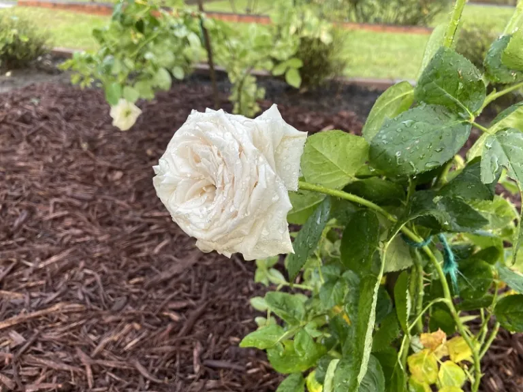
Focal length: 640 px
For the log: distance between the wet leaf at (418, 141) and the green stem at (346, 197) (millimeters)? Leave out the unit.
60
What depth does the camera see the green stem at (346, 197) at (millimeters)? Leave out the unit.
401
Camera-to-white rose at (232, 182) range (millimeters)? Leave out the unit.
339
